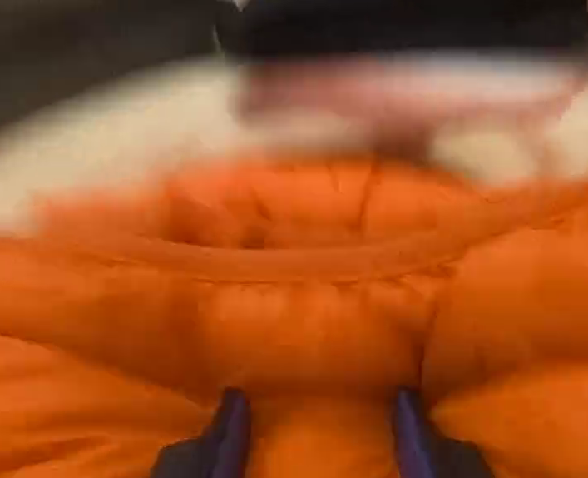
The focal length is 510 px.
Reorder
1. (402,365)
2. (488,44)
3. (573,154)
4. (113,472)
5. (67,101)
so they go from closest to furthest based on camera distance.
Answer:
(113,472) → (402,365) → (573,154) → (488,44) → (67,101)

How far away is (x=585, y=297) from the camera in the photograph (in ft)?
0.365

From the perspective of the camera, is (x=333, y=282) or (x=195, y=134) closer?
(x=333, y=282)

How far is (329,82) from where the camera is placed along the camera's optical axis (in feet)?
0.926

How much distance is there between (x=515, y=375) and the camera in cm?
11.5

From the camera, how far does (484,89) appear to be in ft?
0.815

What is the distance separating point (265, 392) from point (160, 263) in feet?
0.160

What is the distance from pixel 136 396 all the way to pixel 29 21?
29.6 centimetres

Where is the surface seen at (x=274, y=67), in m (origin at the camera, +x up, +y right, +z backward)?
(0.103, -0.013, -0.298)

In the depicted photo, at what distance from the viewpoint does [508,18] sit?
258 millimetres

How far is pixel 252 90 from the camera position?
29.3 cm

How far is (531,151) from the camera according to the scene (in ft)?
0.690

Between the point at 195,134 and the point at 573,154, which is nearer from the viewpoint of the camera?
the point at 573,154

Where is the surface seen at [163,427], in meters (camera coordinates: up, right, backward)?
(-0.044, -0.032, -0.114)

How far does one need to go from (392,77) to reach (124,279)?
19.4cm

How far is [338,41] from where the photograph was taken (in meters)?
0.282

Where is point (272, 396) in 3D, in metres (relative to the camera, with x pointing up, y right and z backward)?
(-0.041, -0.006, -0.129)

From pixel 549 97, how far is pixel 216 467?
23.7cm

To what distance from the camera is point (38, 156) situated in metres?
0.310

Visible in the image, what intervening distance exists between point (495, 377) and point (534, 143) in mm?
137

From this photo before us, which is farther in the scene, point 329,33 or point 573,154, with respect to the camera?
point 329,33

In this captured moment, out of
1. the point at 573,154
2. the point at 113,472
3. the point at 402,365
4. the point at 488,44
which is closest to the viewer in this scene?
the point at 113,472
